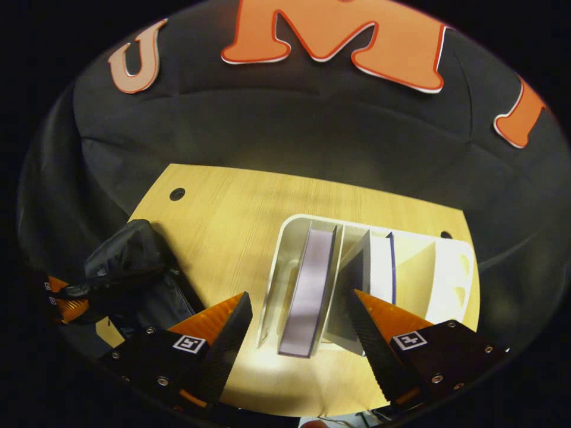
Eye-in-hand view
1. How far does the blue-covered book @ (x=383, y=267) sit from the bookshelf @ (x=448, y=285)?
I get 16.8 centimeters.
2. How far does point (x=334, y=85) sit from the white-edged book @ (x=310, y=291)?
I get 33.9 centimeters.
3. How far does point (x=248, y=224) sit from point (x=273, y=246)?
I get 9.0 centimeters.
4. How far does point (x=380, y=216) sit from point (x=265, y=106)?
I get 41.9 centimeters.
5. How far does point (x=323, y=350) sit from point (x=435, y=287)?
I get 24.5 centimeters.
